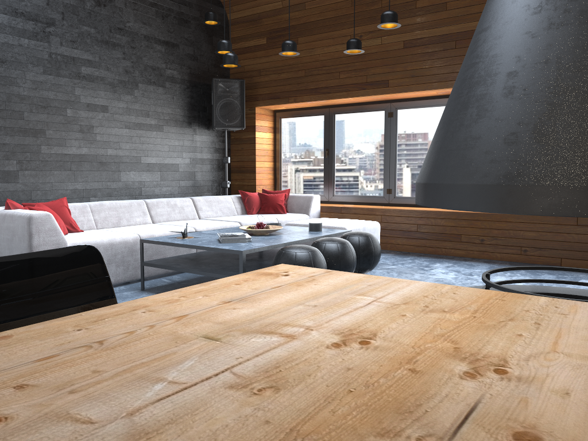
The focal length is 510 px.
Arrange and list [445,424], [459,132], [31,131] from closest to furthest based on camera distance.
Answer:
[445,424], [459,132], [31,131]

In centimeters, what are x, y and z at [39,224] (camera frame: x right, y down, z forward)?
(-189, 4, 377)

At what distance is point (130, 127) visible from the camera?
6.36 m

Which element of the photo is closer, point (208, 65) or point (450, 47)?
point (450, 47)

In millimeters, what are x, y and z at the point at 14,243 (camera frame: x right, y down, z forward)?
(-2119, 180, 3854)

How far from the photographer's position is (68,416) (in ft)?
1.71

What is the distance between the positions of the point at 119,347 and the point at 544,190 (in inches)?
49.0

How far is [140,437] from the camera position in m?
0.48

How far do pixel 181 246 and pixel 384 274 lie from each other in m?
2.03

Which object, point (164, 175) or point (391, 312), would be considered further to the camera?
point (164, 175)

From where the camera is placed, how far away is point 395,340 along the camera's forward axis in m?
0.76

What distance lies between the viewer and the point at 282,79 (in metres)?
7.25

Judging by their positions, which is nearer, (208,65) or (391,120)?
(391,120)

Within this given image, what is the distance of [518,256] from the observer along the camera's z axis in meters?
5.61

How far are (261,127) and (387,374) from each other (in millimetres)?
7261

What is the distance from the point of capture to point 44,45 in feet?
17.8

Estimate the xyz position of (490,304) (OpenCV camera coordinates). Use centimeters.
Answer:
(38, 16, 97)

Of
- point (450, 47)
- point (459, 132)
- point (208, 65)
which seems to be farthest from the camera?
point (208, 65)

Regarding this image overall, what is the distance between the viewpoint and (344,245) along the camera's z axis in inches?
156

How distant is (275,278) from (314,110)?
6.54m

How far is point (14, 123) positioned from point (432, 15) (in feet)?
15.6

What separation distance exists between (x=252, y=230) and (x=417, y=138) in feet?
10.5

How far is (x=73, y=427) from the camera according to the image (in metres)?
0.50
